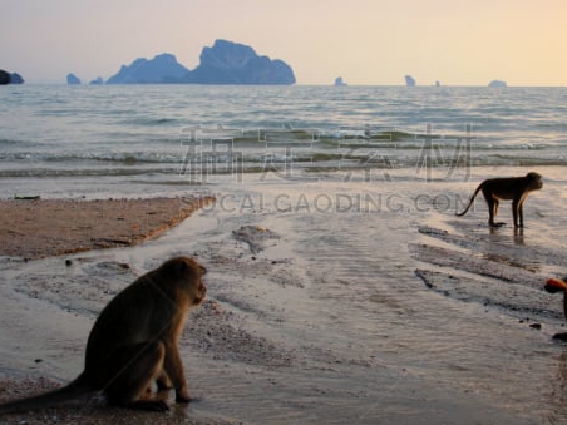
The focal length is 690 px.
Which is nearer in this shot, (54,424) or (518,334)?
(54,424)

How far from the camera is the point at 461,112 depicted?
46.3m

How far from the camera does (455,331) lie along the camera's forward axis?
18.6 feet

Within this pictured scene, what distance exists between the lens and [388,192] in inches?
555

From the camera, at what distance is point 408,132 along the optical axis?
31.4 metres

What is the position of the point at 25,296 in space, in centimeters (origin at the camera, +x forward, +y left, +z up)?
(665, 239, -77)

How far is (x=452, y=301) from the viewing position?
6559 mm

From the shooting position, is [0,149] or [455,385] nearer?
[455,385]

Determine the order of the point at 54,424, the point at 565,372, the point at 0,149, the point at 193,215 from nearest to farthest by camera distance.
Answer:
the point at 54,424 → the point at 565,372 → the point at 193,215 → the point at 0,149

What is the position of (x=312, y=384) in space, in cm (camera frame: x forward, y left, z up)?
(461, -20, -113)

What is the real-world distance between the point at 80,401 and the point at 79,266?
3.70 m

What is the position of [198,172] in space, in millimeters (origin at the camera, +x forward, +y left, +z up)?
(17989, 2172, 1046)

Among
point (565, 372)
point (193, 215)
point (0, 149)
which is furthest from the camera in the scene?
point (0, 149)

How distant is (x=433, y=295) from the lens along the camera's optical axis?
22.2ft

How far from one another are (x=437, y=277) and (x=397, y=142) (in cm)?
2015

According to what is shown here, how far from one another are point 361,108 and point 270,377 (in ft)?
160

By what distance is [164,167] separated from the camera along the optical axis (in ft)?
63.3

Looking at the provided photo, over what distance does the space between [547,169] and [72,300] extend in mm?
15606

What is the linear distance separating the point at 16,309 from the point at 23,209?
5582mm

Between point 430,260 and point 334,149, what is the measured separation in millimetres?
16057

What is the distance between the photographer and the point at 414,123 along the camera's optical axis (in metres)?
37.6

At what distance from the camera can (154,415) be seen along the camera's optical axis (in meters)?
4.21

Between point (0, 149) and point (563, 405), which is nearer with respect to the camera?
point (563, 405)
